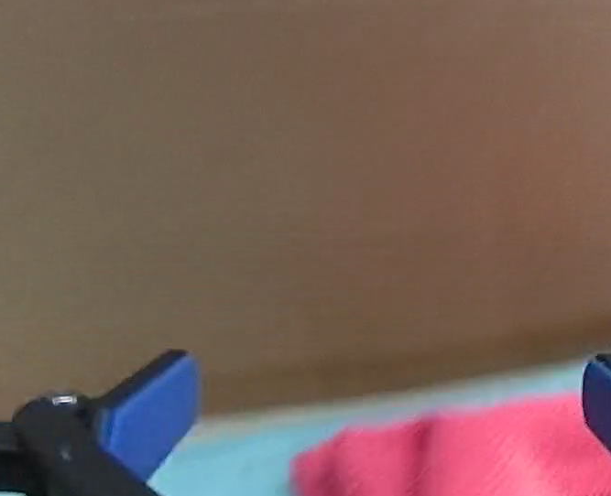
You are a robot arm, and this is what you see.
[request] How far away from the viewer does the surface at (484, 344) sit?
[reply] 11.7 inches
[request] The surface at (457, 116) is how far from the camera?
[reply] 9.4 inches
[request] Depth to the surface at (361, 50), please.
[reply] 8.8 inches
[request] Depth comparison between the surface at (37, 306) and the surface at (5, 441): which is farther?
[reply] the surface at (37, 306)
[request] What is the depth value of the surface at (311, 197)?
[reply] 9.9 inches
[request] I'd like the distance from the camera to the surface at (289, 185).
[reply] 9.8 inches
